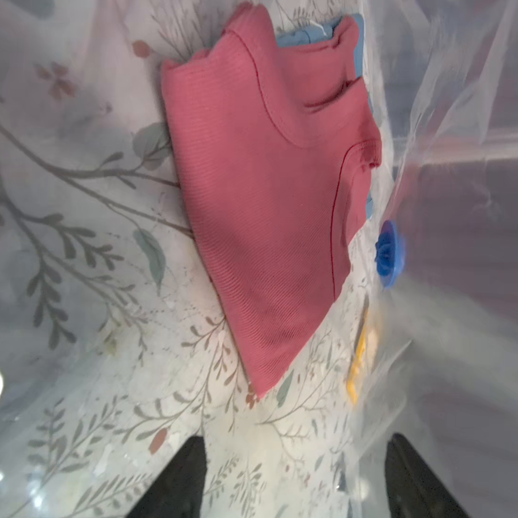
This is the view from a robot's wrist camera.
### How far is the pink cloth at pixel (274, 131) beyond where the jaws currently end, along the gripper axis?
0.120 metres

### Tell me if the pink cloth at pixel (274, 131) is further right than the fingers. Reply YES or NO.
NO

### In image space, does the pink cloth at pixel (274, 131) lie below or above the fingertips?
above

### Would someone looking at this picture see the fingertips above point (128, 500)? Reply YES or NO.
YES

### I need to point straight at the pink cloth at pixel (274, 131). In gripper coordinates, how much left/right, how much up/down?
left by 0.011 metres; up by 0.075 metres

